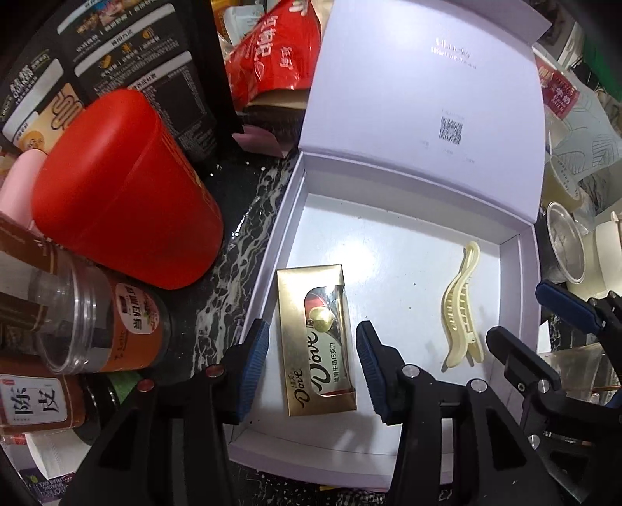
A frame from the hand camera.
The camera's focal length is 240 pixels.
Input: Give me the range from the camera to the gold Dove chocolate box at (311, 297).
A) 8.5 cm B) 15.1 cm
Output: B)
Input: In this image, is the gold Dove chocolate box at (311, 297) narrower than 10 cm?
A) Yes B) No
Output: A)
